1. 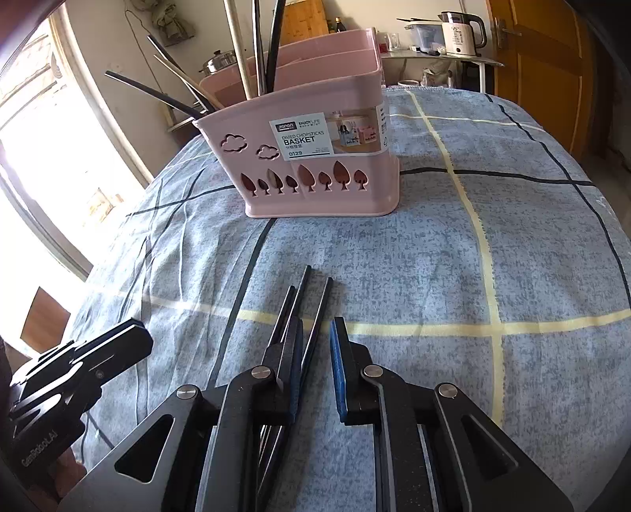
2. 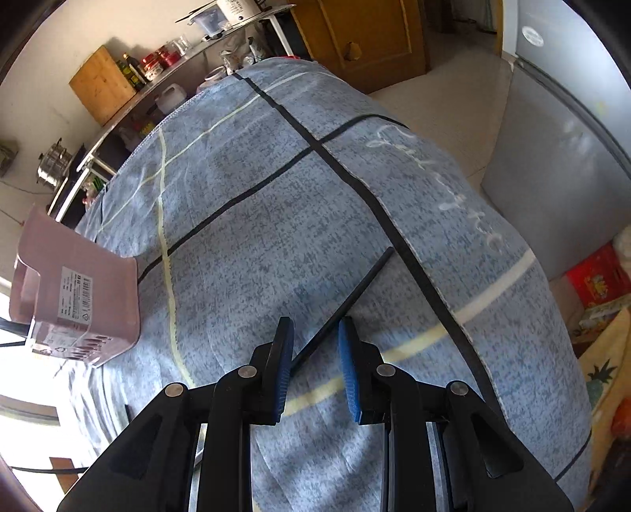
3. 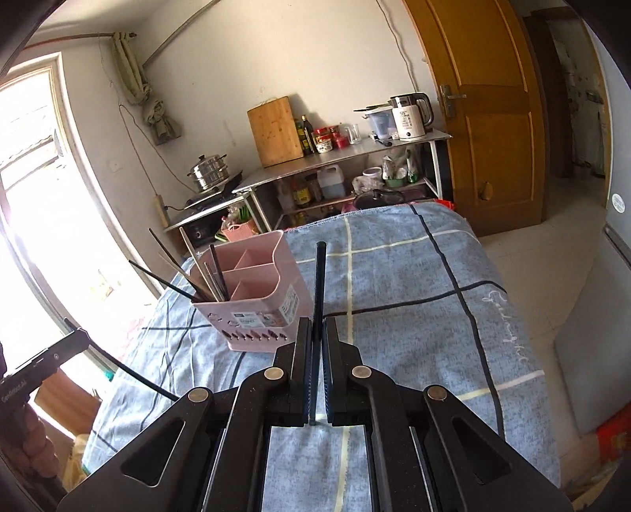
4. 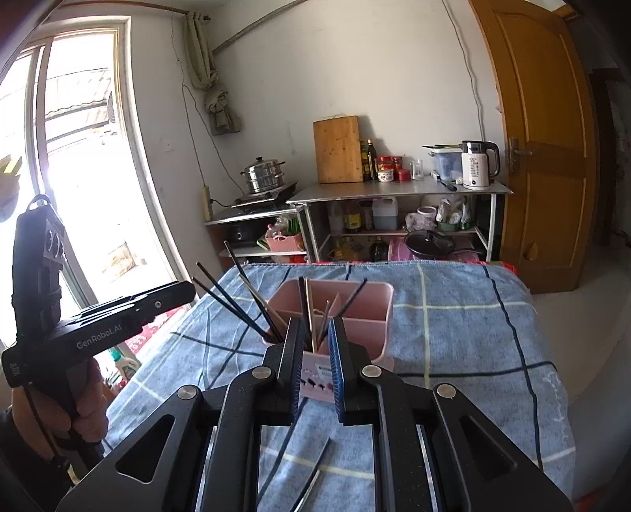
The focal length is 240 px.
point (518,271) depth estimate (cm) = 112.7
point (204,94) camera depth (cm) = 134.3
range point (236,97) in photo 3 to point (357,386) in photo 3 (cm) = 183.6
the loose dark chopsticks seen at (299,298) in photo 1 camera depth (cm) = 15.7
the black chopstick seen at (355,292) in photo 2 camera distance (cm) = 13.0
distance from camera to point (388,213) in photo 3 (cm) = 53.6
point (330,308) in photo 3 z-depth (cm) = 37.1
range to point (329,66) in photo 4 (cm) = 121.3
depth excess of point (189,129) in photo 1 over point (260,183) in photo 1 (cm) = 107.2
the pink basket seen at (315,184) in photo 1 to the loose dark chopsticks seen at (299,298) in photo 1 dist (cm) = 9.0
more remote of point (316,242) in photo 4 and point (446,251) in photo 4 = point (316,242) in photo 4
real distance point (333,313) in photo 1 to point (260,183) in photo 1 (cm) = 12.9
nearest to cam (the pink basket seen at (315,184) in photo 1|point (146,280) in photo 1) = pink basket seen at (315,184) in photo 1
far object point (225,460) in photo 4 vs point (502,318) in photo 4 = point (502,318) in photo 4
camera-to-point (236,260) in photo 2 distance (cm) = 16.4
